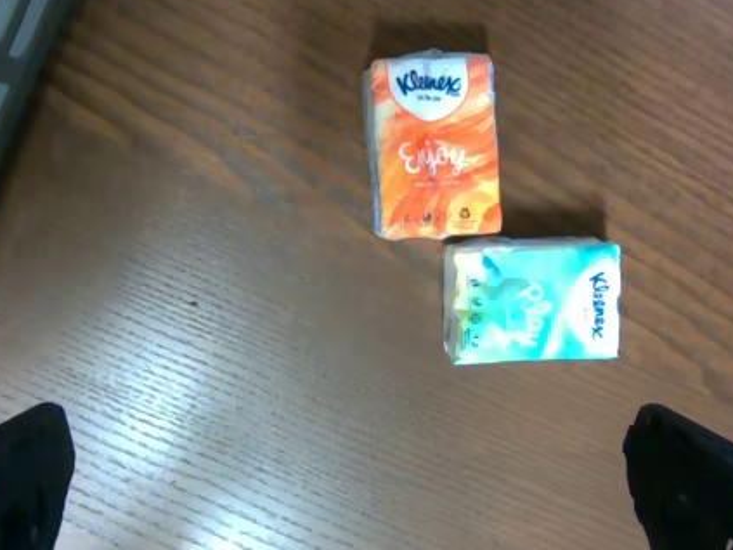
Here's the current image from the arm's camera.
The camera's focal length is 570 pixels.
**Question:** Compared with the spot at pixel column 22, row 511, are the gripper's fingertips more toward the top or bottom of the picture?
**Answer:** The gripper's fingertips are closer to the top edge than the spot at pixel column 22, row 511.

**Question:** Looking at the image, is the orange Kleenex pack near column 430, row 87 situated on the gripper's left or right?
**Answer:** I'd say right.

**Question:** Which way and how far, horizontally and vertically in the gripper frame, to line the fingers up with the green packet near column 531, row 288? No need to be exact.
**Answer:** Move the gripper 8 cm to the right and 5 cm down.

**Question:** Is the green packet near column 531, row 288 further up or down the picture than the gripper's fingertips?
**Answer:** In the picture, the green packet near column 531, row 288 appears further up.

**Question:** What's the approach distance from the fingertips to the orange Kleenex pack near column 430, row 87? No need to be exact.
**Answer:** Around 16 cm to go.

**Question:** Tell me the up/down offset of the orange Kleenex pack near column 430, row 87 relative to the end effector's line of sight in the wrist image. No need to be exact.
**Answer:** Looks like 3 cm up.

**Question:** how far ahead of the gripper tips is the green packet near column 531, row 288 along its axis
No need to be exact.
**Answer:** 13 cm ahead.

